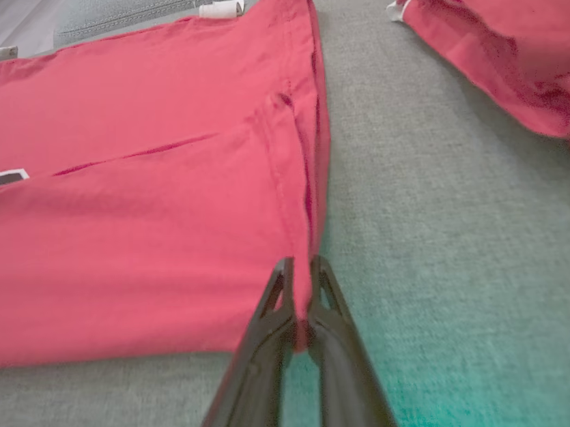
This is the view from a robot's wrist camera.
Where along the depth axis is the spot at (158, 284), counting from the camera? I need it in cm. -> approx. 11.5 centimeters
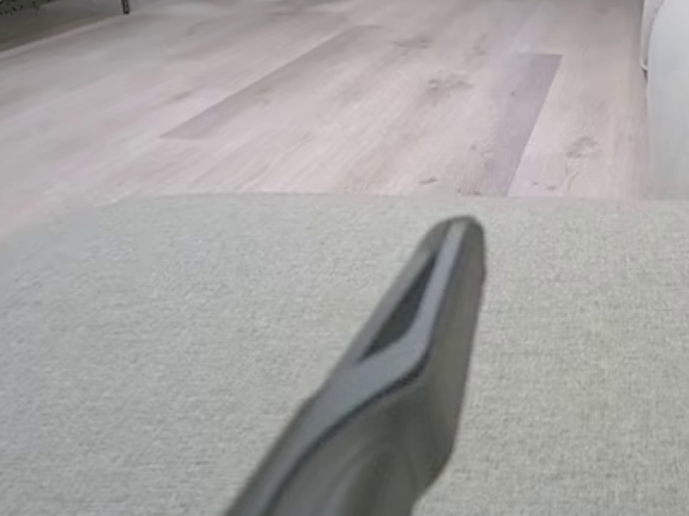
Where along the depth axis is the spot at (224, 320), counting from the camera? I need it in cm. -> approx. 39.6 centimeters
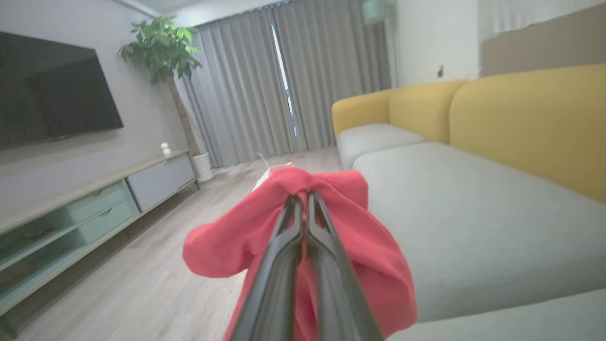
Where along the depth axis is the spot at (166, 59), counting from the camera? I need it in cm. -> approx. 254.5 centimeters
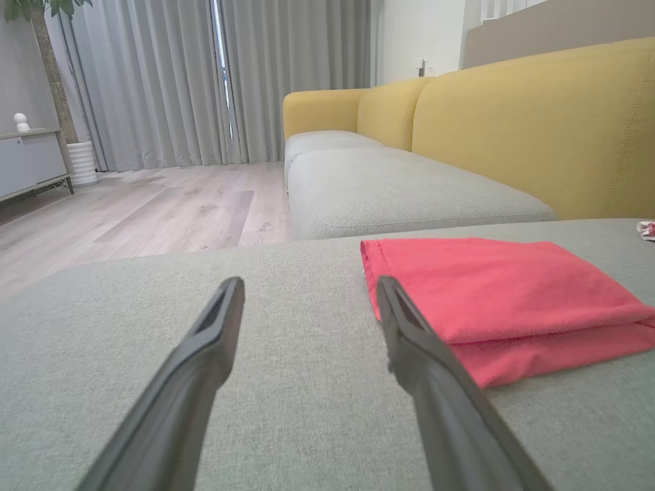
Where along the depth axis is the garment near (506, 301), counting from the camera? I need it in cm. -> approx. 25.3 centimeters
